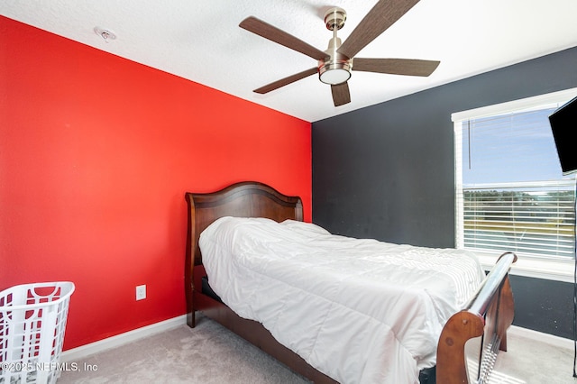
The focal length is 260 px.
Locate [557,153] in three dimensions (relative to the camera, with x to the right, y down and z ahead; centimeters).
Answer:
(212, -30, 204)

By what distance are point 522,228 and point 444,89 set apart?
1.61 m

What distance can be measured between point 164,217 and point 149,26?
1.61 meters

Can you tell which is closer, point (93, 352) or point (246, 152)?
point (93, 352)

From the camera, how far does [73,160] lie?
2.04m

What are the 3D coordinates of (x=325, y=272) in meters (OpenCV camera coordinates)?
(0.22, 0.49, 1.55)

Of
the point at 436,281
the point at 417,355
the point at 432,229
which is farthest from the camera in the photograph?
the point at 432,229

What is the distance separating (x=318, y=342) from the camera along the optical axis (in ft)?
4.61

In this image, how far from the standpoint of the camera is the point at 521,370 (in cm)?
186

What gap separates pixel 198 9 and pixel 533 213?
3233 mm

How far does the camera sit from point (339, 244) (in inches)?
98.1

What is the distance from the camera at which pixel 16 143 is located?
71.7 inches

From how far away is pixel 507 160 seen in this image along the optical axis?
249 centimetres

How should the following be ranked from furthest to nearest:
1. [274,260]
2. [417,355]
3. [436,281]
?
[274,260] > [436,281] > [417,355]

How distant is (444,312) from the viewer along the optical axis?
1.23 m

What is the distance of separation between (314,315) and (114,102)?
237 centimetres

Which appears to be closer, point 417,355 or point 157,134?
point 417,355

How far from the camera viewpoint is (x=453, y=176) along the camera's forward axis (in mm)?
2779

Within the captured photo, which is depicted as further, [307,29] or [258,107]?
[258,107]

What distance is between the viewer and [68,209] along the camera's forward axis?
6.61ft

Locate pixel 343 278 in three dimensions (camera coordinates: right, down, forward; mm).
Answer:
(310, 486, 1442)

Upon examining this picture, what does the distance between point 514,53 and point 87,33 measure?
11.6 feet

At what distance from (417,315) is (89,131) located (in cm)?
264
